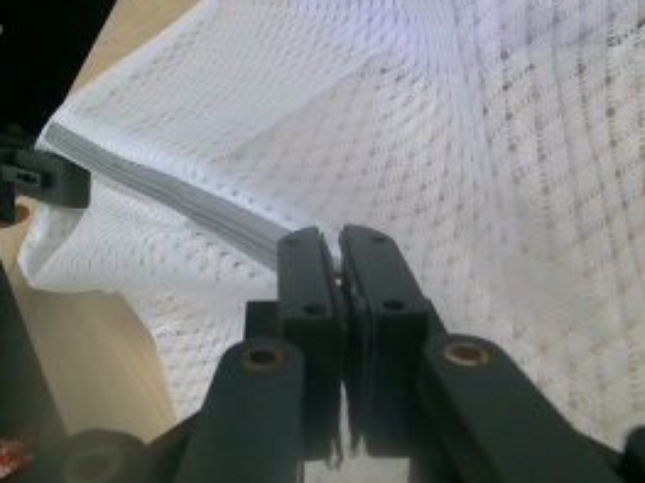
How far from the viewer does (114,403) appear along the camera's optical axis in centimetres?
25.1

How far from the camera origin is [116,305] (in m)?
0.281

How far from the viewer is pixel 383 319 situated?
0.254 ft

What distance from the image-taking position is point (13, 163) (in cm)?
20.3

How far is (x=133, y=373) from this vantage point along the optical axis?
24.9cm

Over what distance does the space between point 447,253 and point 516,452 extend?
11.0cm

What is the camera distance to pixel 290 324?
77 millimetres

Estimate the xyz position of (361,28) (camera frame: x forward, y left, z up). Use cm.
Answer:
(21.9, -1.6, 8.7)

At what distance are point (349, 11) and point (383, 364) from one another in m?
0.186

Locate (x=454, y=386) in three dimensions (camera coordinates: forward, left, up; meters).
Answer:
(0.064, -0.015, -0.017)

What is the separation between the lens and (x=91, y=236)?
0.670 feet

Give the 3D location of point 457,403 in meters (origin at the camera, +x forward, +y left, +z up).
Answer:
(0.061, -0.015, -0.018)

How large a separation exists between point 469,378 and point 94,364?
0.257 metres

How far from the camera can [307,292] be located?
3.31 inches

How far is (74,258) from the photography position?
20.7 centimetres

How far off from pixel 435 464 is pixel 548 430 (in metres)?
0.020
